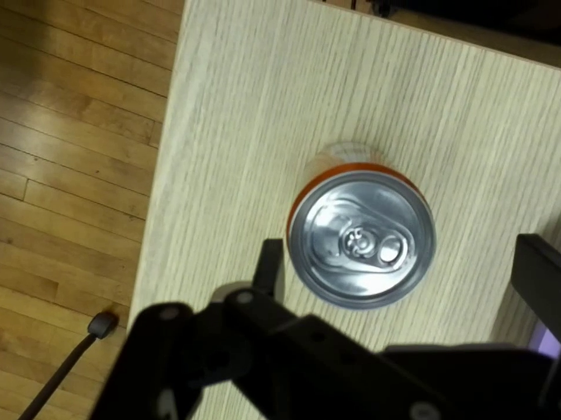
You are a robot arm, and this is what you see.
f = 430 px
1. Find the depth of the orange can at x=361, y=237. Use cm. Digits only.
15.5
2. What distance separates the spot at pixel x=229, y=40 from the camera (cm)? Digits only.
24.3
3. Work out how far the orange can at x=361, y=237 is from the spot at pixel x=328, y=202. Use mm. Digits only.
18
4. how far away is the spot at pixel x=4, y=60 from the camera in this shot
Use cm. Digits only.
101.4
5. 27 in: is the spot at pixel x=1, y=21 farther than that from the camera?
yep
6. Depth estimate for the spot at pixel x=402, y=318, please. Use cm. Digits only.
27.0
